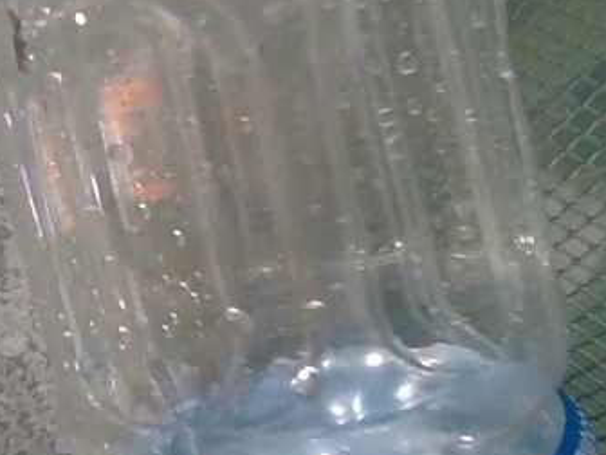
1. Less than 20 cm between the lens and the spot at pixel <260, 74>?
yes
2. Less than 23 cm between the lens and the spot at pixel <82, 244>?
yes
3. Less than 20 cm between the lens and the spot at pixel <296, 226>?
yes
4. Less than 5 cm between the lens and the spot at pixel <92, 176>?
no
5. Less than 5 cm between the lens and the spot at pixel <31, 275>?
no
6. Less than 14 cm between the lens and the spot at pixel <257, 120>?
yes
